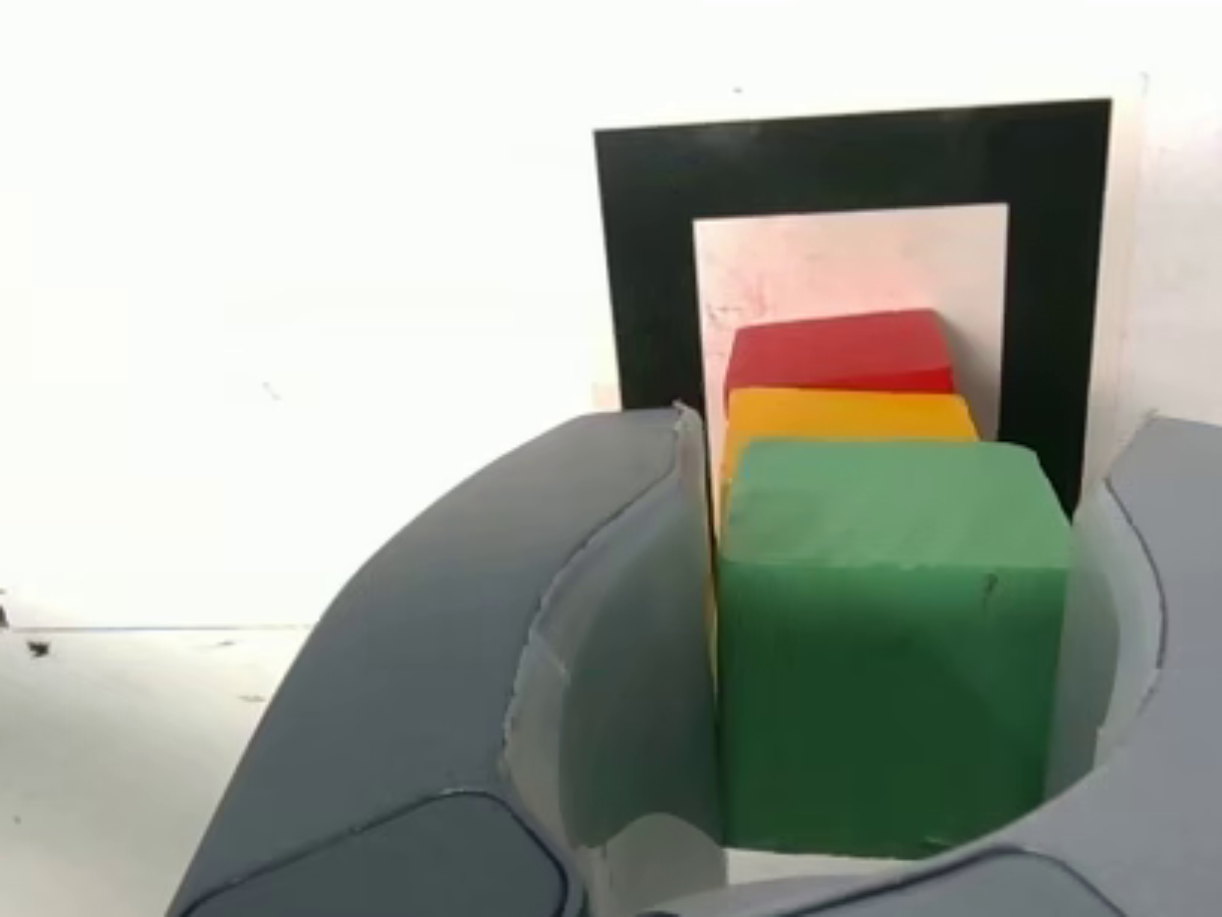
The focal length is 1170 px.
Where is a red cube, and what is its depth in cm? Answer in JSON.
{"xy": [876, 347], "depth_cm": 21.7}
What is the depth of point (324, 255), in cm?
24.1
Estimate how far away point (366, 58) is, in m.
0.223
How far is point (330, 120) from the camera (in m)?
0.229
